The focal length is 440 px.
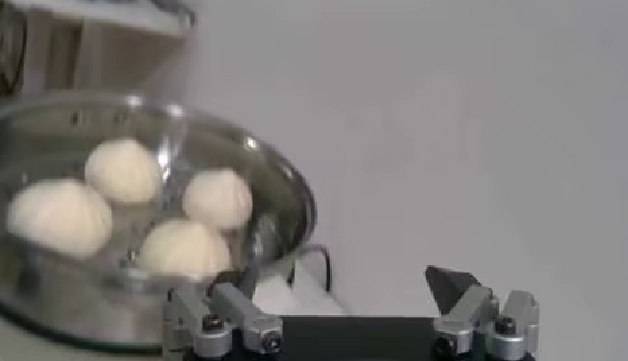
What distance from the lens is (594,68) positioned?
40.7 centimetres

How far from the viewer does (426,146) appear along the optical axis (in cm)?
54.9

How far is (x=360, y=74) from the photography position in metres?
0.626

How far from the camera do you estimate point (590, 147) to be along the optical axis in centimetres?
41.3

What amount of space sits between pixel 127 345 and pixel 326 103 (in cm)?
46.5

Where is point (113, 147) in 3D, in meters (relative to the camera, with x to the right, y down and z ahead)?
(-0.204, -0.034, 0.452)

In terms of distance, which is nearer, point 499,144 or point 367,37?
point 499,144

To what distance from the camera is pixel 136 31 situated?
1218mm

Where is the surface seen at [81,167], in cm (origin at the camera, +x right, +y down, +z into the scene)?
(-24.7, -1.4, 47.2)

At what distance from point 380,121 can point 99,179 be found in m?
0.354

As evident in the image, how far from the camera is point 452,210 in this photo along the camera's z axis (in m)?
0.525

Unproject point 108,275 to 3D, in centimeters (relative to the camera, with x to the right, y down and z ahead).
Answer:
(-12.5, 5.8, 27.2)

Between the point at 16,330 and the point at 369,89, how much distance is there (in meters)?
0.478

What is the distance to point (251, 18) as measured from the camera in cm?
81.2

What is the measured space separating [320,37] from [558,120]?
379mm

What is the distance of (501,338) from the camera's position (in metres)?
0.146

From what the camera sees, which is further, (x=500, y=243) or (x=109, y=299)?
(x=500, y=243)

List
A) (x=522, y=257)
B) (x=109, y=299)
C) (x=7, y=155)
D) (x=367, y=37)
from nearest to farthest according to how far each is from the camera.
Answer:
1. (x=109, y=299)
2. (x=7, y=155)
3. (x=522, y=257)
4. (x=367, y=37)

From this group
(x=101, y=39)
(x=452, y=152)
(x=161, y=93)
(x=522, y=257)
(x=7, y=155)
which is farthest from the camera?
(x=101, y=39)

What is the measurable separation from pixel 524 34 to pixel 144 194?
0.428 m

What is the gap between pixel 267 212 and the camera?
0.512 metres

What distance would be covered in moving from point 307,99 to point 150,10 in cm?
47.4
